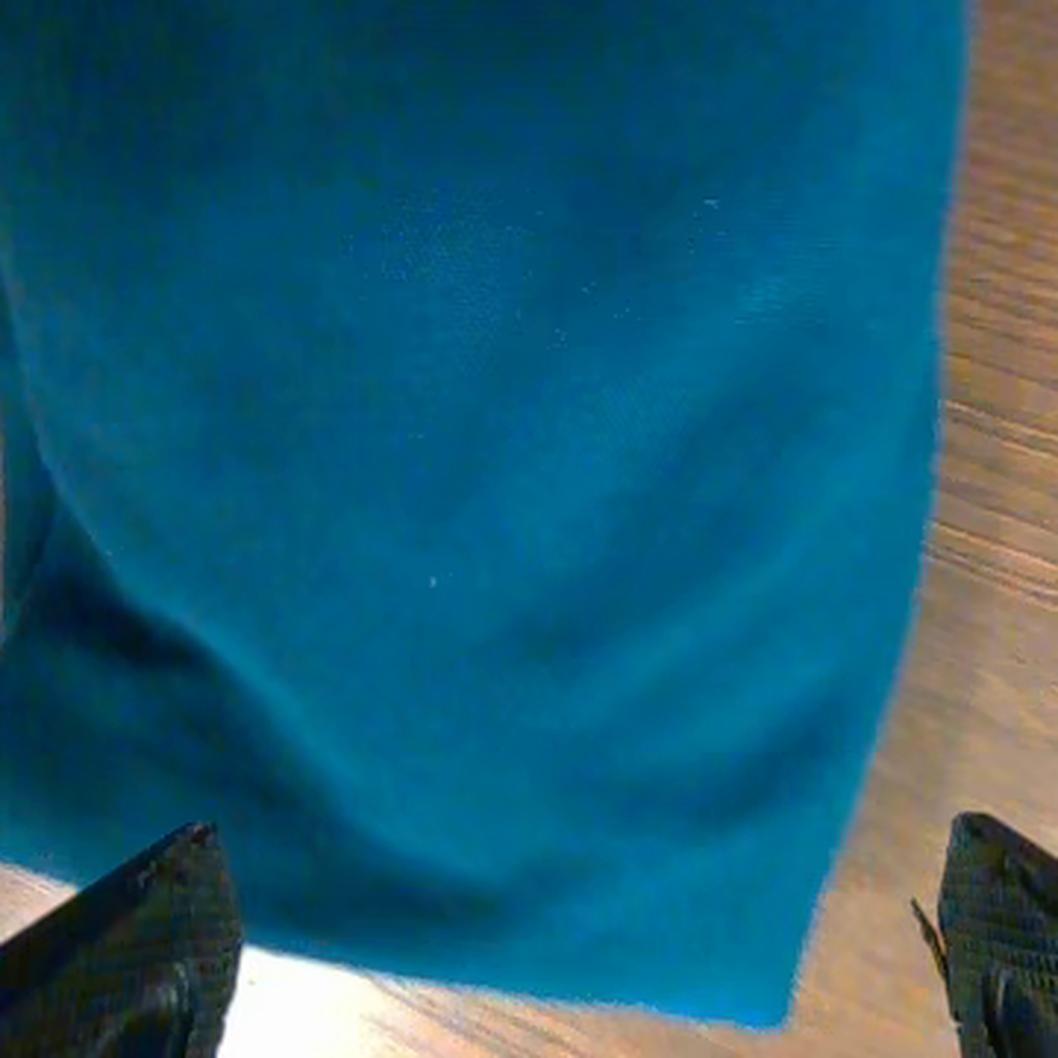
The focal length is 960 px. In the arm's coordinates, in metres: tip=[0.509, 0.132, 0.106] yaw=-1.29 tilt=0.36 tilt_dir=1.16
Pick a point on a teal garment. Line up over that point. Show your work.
Teal garment: at (459, 274)
Going straight down, the gripper lands at: (711, 639)
Offset right in the image ≈ -0.041 m
Offset up in the image ≈ 0.060 m
Image right, in the arm's axes = (cos(yaw), sin(yaw)) = (cos(-1.29), sin(-1.29)) = (0.277, -0.961)
Image up, in the arm's axes = (-sin(yaw), cos(yaw)) = (0.961, 0.277)
Move = offset right · image right + offset up · image up = -0.041 · (0.277, -0.961) + 0.060 · (0.961, 0.277) = (0.046, 0.056) m
Target = tip + move = (0.509, 0.132) + (0.046, 0.056) = (0.555, 0.188) m
Distance to move = √(0.046² + 0.056²) = 0.072 m
Lined up already (within 0.02 m)? 0.072 ≥ 0.02, so no
